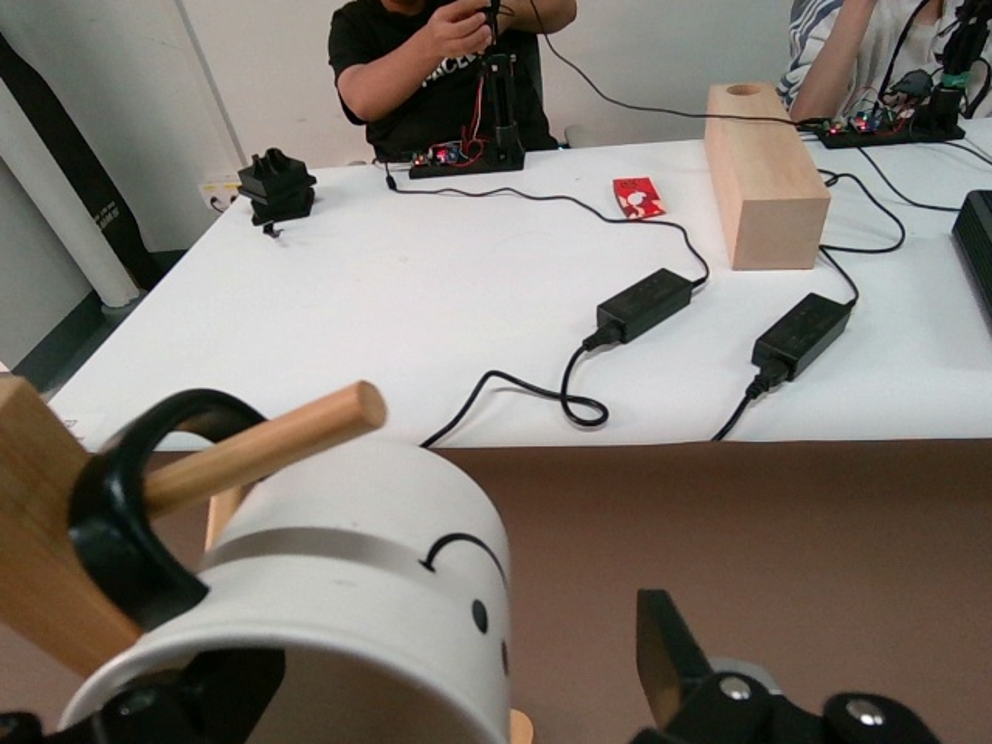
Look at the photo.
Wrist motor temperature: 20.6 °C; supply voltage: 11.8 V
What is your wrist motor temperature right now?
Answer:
My wrist motor temperature is 20.6 °C.
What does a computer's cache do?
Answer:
A cache keeps recently or often used data close at hand so it can be reached faster.
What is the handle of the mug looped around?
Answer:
The mug's handle is looped around a wooden peg.
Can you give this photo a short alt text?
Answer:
A mug hangs on a wooden peg close to the camera, with people and electronics at a white table behind it.
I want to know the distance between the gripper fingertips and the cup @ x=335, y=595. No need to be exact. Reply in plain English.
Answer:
About 5 centimetres from the cup @ x=335, y=595.
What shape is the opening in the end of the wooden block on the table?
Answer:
Round
